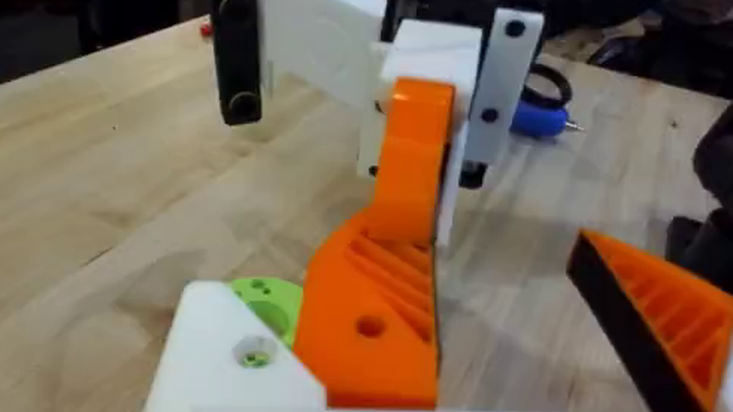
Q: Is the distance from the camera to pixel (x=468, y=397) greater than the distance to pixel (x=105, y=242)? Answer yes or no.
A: no
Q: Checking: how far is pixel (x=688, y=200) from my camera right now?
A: 0.588 metres
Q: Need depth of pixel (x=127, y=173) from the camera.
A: 0.491 metres
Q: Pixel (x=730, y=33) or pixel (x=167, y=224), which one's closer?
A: pixel (x=167, y=224)
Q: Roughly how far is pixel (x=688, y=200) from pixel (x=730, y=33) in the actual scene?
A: 1.404 metres
